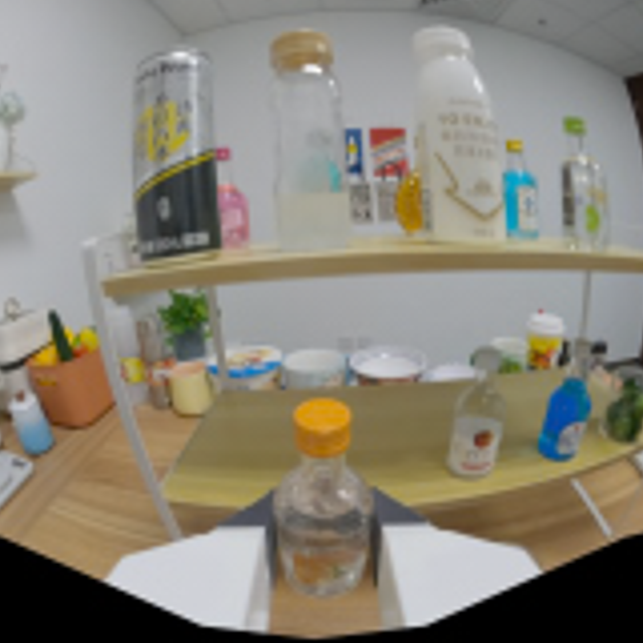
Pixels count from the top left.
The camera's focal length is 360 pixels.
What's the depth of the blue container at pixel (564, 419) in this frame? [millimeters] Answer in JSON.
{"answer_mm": 215}
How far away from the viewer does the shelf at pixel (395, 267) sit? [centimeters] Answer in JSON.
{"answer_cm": 17.1}
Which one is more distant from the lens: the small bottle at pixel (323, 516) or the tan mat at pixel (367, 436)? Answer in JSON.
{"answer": "tan mat"}
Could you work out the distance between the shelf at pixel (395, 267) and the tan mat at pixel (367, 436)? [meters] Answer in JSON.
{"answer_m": 0.187}
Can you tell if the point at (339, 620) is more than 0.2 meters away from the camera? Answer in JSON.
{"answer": true}
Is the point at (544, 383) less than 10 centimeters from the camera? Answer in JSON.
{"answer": false}
